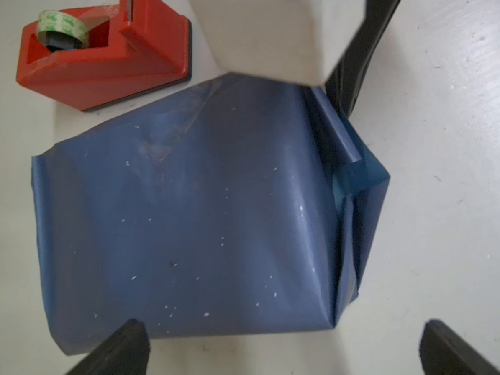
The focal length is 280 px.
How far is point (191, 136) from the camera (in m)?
0.166
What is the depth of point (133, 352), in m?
0.086
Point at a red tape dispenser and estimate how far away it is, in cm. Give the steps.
Location: (102, 51)
Opposite edges: (16, 78), (187, 18)
Apparent span = sqrt((187 - 16)^2 + (78 - 18)^2) = 181 px
Real span ≈ 16.3 cm
Distance = focal length * real span / apparent span = 280 * 16.3 / 181 = 25.2 cm
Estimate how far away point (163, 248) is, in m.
0.160
